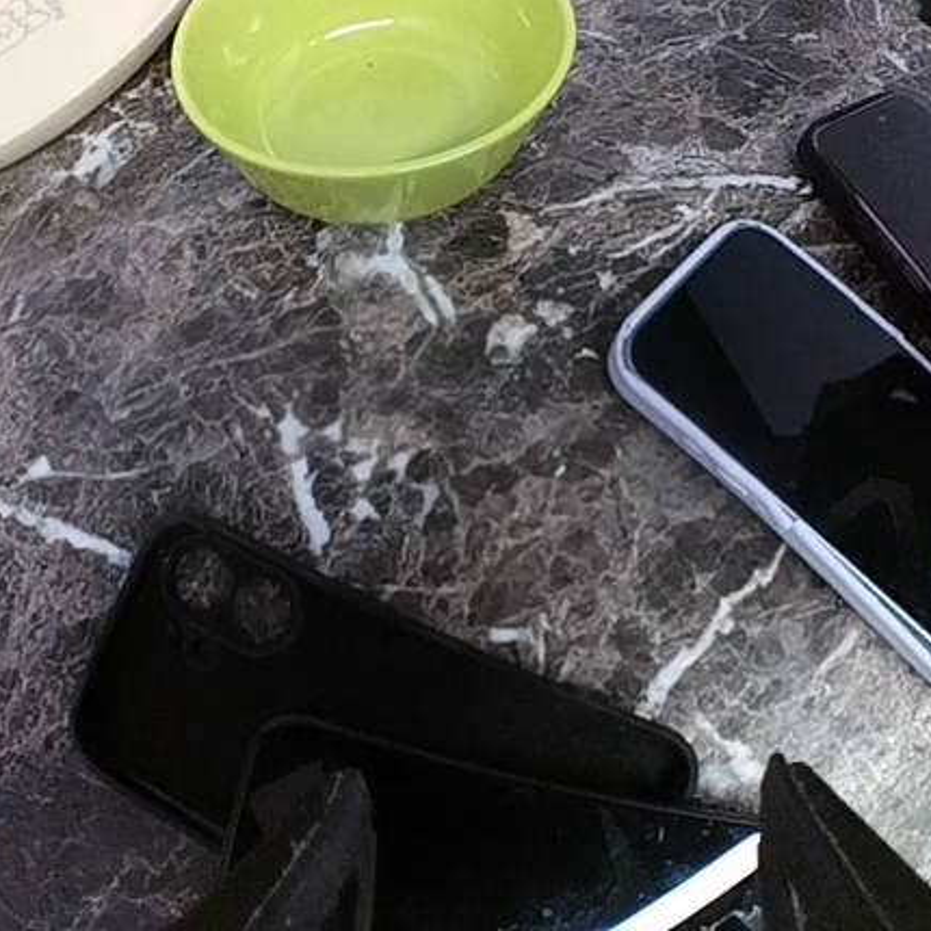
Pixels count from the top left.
Which side of the green bowl at (373,59) is the phone case at (228,637) on in the image, left or right?
Answer: left
Looking at the picture, is the phone case at (228,637) down or up from the green bowl at (373,59)? Just say which.
Answer: down
